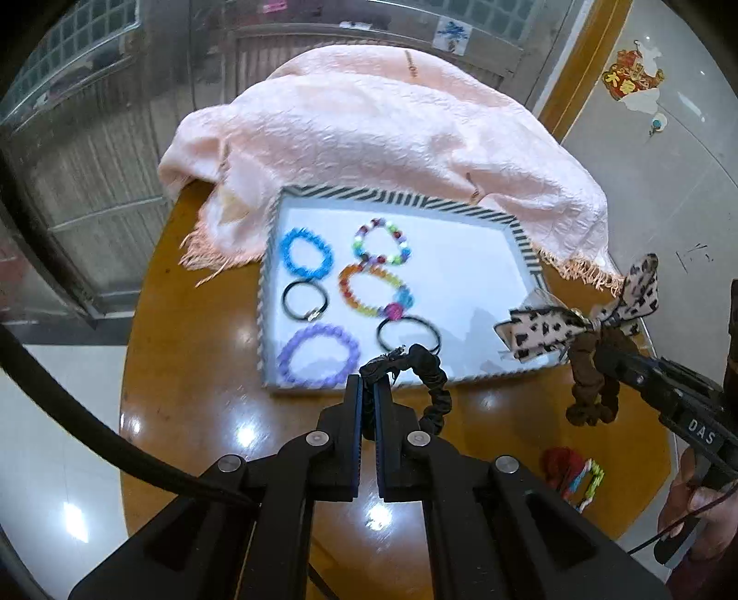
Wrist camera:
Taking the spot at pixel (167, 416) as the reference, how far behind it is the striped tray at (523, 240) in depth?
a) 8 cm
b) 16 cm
b
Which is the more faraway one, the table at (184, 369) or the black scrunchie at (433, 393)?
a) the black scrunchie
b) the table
b
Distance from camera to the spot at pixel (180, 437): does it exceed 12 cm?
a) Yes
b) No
a
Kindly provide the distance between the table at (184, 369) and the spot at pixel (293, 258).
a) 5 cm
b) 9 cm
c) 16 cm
c
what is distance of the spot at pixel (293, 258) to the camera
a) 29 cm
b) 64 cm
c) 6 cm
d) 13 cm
a
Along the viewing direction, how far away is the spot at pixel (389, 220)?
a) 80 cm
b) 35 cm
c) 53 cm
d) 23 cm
b
